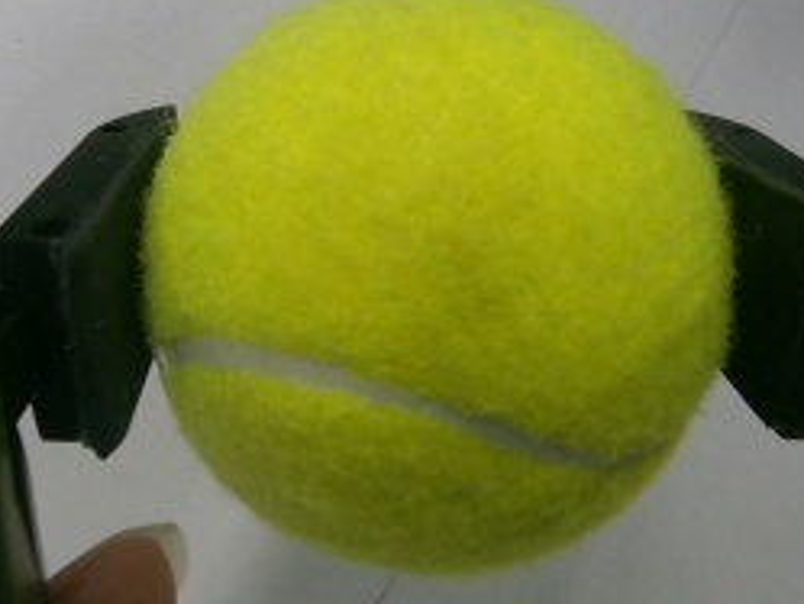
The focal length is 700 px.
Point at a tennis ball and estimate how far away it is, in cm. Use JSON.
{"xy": [440, 247], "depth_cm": 6.5}
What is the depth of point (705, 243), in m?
0.07
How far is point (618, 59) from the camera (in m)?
0.08
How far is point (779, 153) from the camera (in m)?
0.09
